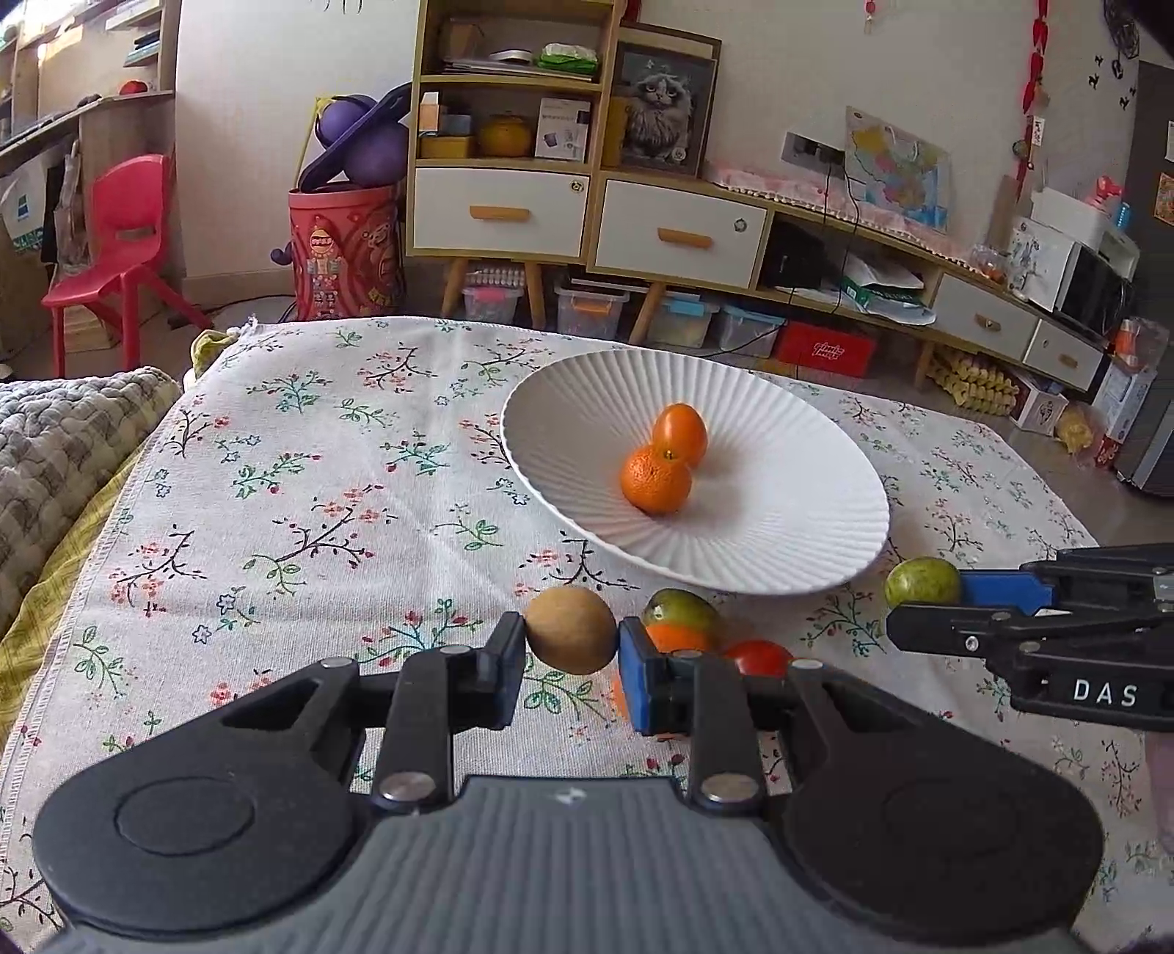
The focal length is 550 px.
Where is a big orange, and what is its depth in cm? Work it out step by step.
Location: (679, 432)
Edge pixels: (658, 417), (706, 445)
Size in the image = sqrt((706 - 658)^2 + (445 - 417)^2) = 56 px
Real size: about 3.2 cm
Depth = focal length * real size / size in the image = 550 * 3.2 / 56 = 31.4 cm
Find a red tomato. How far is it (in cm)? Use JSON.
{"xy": [756, 657], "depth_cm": 19.1}
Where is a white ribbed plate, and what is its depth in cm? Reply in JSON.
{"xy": [784, 511], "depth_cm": 28.7}
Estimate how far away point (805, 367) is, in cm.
131.8
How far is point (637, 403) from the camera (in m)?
0.338
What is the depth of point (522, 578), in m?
0.240
